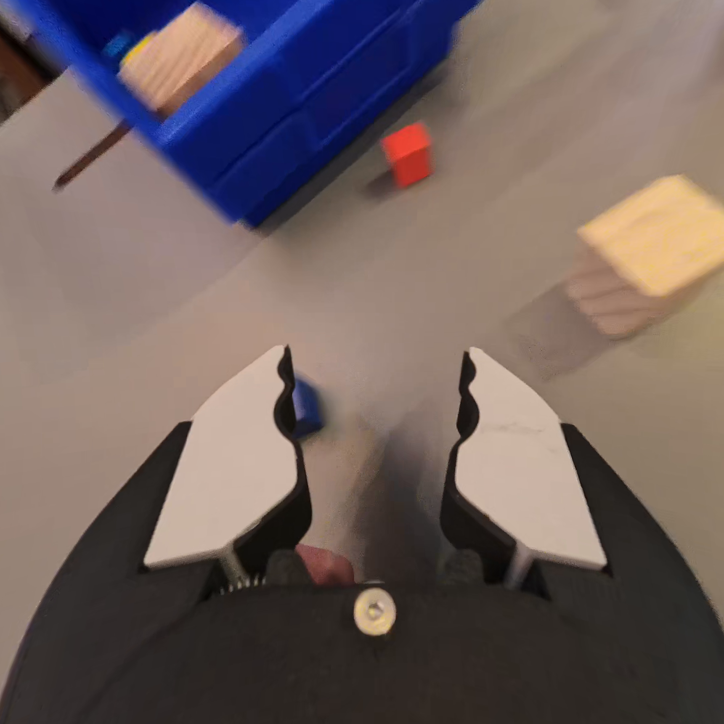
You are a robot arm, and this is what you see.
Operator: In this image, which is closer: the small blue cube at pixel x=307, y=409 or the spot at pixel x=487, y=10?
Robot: small blue cube at pixel x=307, y=409
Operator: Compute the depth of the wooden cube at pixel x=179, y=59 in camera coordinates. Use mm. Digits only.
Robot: 177
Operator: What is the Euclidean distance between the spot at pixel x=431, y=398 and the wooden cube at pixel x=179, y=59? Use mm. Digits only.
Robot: 207
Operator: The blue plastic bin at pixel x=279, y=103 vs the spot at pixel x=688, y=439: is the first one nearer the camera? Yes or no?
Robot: no
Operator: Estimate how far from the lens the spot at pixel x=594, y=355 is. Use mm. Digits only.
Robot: 149
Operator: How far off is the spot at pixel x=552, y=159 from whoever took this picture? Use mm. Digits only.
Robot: 189
